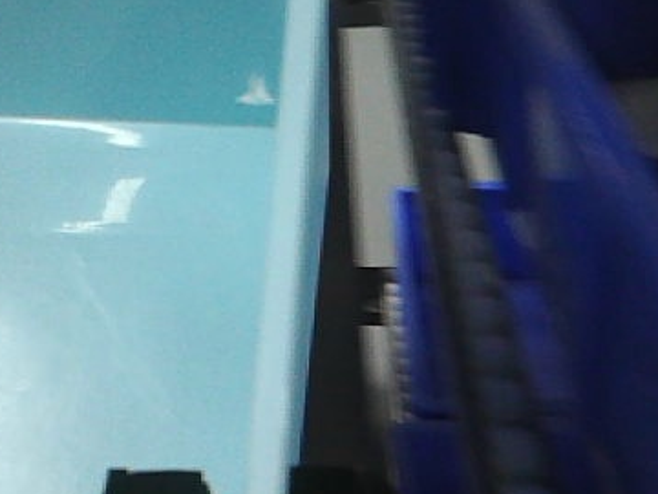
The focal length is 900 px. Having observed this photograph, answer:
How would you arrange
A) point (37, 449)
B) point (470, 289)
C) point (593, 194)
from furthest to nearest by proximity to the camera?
1. point (470, 289)
2. point (593, 194)
3. point (37, 449)

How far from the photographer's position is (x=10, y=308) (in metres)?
0.203

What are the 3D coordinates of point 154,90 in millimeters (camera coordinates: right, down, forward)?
(-42, -38, 216)

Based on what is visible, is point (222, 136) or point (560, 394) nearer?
point (222, 136)

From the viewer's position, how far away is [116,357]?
0.202m

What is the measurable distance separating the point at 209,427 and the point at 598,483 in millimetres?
262

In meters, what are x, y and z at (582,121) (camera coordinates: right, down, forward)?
(0.102, -0.051, 0.385)

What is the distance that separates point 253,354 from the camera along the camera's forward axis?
20.7cm

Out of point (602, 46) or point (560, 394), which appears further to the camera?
point (602, 46)

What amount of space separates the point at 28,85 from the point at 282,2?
0.210ft

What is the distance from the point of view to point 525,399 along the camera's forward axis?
495 mm

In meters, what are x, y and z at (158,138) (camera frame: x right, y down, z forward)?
(-0.042, -0.027, 0.221)

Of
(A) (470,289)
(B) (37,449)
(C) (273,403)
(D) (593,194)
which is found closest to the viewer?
(C) (273,403)

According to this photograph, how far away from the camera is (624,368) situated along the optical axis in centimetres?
37.7

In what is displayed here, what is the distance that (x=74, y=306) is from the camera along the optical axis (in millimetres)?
204

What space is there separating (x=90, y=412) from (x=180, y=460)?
23 millimetres

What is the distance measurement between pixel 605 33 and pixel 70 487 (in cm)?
61.3

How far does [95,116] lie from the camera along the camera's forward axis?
0.722 ft

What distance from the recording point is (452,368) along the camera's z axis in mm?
535

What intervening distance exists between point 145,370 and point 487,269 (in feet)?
1.415

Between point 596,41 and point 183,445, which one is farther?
point 596,41

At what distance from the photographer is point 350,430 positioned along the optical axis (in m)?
0.370

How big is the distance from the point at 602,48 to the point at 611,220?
15.11 inches
